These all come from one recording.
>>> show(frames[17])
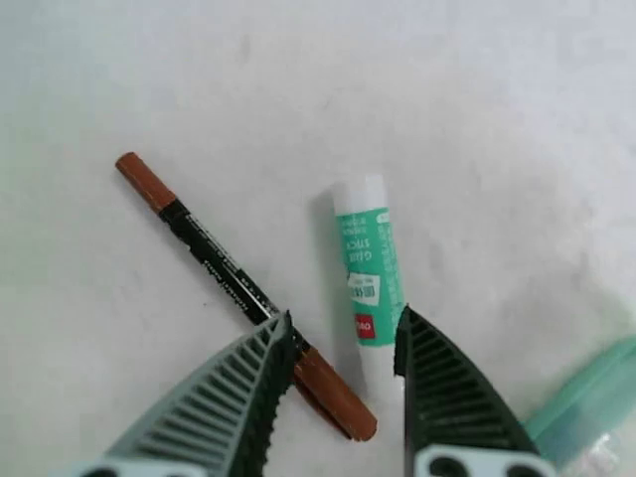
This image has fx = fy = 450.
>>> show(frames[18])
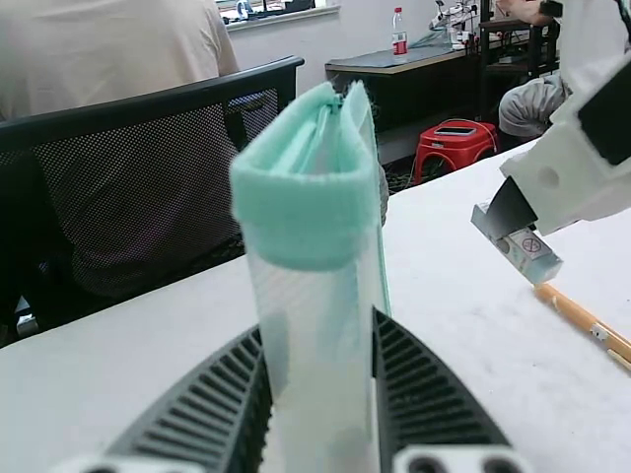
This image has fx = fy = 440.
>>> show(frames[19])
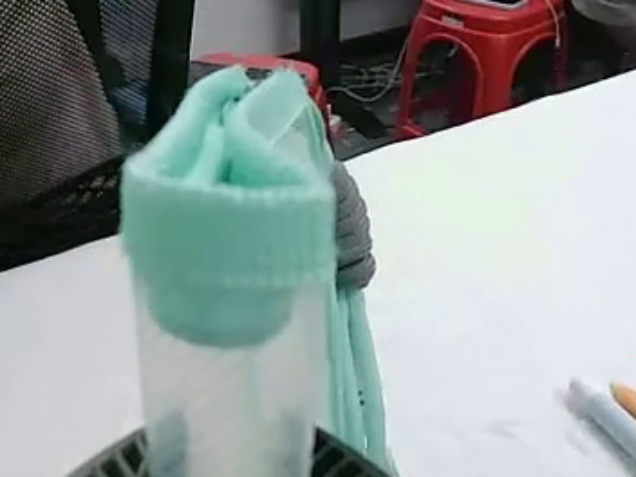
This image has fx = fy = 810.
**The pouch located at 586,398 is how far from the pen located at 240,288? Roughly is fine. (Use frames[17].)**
about 15 centimetres

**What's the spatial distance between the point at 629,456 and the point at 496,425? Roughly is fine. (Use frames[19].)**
about 6 centimetres

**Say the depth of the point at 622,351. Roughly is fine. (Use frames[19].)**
about 42 centimetres

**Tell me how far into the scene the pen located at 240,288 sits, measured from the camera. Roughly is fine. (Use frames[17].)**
about 18 centimetres

